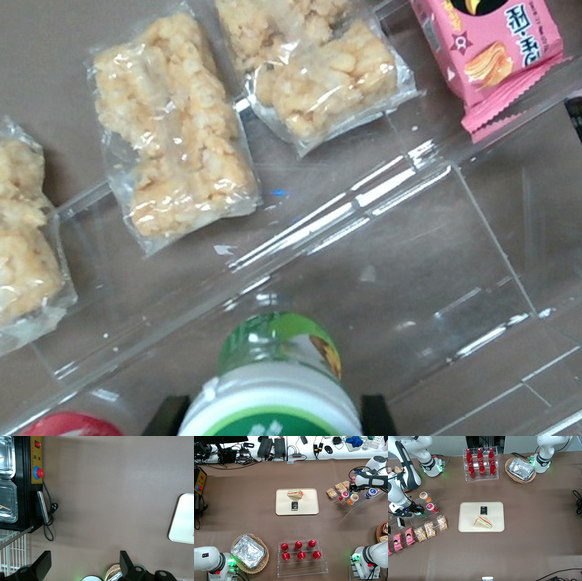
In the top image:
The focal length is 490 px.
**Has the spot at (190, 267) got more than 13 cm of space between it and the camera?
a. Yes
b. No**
a.

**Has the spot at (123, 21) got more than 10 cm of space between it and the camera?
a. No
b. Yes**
b.

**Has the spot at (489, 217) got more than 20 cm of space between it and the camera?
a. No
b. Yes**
b.

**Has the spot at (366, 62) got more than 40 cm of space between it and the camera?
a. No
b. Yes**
a.

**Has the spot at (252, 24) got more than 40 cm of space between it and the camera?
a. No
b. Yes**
a.

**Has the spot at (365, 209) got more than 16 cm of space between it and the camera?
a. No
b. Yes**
b.

